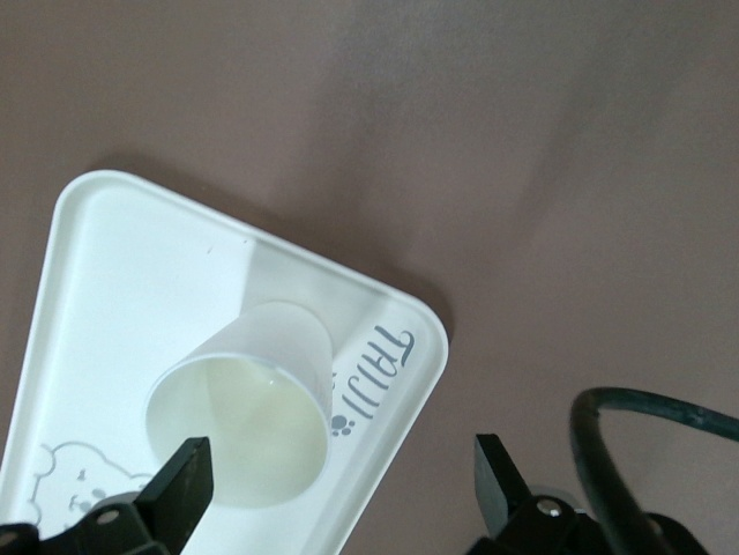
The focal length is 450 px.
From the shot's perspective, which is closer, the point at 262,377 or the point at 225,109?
the point at 225,109

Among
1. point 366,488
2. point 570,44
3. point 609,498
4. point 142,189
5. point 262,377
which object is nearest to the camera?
point 609,498

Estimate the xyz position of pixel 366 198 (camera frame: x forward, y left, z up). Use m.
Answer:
(0.230, 0.003, 0.042)

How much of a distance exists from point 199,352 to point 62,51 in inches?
6.53

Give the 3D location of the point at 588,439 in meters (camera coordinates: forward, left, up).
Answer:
(0.111, -0.054, -0.040)

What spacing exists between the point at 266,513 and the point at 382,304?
17.3 cm

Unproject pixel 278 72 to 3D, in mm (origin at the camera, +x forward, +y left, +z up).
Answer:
(213, 45, 99)

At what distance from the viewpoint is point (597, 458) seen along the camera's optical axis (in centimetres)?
10.3

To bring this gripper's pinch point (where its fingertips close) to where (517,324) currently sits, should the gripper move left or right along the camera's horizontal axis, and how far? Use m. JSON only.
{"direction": "right", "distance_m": 0.092}

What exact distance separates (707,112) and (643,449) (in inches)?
7.51

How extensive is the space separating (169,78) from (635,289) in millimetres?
263

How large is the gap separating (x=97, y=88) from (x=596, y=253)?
267mm

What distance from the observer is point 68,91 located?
8.70 inches

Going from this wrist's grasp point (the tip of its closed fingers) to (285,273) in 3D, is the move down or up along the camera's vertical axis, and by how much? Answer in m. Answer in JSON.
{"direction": "up", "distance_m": 0.063}

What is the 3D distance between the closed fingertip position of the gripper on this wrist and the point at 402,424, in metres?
0.10

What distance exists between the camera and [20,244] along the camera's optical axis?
0.25 metres

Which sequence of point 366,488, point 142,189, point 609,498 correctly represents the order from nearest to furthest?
point 609,498, point 142,189, point 366,488

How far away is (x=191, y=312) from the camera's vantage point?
0.25 metres

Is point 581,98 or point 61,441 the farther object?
point 61,441

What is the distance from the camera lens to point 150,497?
4.48 inches

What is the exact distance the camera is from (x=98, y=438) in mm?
285

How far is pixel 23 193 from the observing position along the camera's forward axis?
0.24m

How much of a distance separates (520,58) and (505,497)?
187 millimetres

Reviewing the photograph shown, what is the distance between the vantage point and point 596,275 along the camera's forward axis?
23.6 cm

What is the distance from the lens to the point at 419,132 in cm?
21.9

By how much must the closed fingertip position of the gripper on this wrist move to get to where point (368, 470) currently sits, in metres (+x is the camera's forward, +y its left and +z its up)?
(0.113, -0.009, -0.059)

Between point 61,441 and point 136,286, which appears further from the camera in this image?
point 61,441
